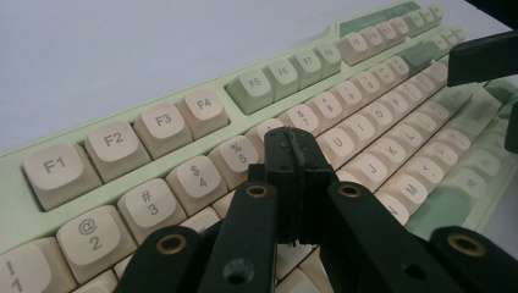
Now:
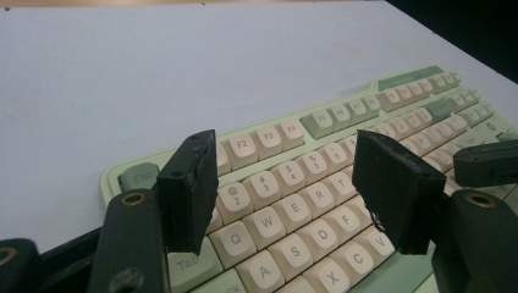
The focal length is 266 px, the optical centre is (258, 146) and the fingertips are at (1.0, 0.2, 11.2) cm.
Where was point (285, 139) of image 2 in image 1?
[193, 122]
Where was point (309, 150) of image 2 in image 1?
[235, 134]
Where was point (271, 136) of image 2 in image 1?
[169, 119]
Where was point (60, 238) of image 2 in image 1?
out of view
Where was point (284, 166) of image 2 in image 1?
[187, 167]
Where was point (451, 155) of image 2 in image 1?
[433, 118]
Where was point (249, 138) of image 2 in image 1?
[129, 127]
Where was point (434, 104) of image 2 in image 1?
[411, 50]
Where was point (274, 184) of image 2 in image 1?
[167, 201]
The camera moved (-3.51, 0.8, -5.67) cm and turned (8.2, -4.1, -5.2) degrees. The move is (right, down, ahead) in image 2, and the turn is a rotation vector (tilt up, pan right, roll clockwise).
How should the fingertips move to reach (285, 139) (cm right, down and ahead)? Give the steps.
In image 1: (193, 122)
Lens distortion: small
With the camera's turn undone = (193, 122) rotated by (-8.2, 4.1, 5.2) degrees = (214, 155)
Parallax in x = 214 − 285 = -71 px
Pixels from centre = 214 − 258 = -44 px
Depth = (focal length × move right − pixels from centre × move ahead) ÷ parallax = (266 × (-3.51) − (-44) × (-5.67)) ÷ (-71) = (-933.66 − 249.48) ÷ (-71) = -1183.14 ÷ (-71) = 16.7 cm
Right of the camera = (x − centre x) × depth ÷ focal length = (285 − 258) × 16.7 ÷ 266 = 1.7 cm
Down from the camera = (y − centre y) × depth ÷ focal length = (139 − 146) × 16.7 ÷ 266 = -0.4 cm
Offset = (right, down, depth) − fingertips = (1.7, -0.4, 16.7) − (1.0, 0.2, 11.2) = (0.7, -0.6, 5.5) cm
Would closing now pinch that exact spot? no
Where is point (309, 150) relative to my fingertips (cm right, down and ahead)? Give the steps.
In image 1: (235, 134)
Lens distortion: small
With the camera's turn undone = (235, 134) rotated by (-8.2, 4.1, 5.2) degrees = (254, 171)
Parallax in x = 254 − 309 = -55 px
Pixels from centre = 254 − 258 = -4 px
Depth = (focal length × move right − pixels from centre × move ahead) ÷ parallax = (266 × (-3.51) − (-4) × (-5.67)) ÷ (-55) = (-933.66 − 22.68) ÷ (-55) = -956.34 ÷ (-55) = 17.4 cm
Right of the camera = (x − centre x) × depth ÷ focal length = (309 − 258) × 17.4 ÷ 266 = 3.3 cm
Down from the camera = (y − centre y) × depth ÷ focal length = (150 − 146) × 17.4 ÷ 266 = 0.3 cm
Offset = (right, down, depth) − fingertips = (3.3, 0.3, 17.4) − (1.0, 0.2, 11.2) = (2.3, 0.1, 6.2) cm
Would closing now pinch that exact spot? no
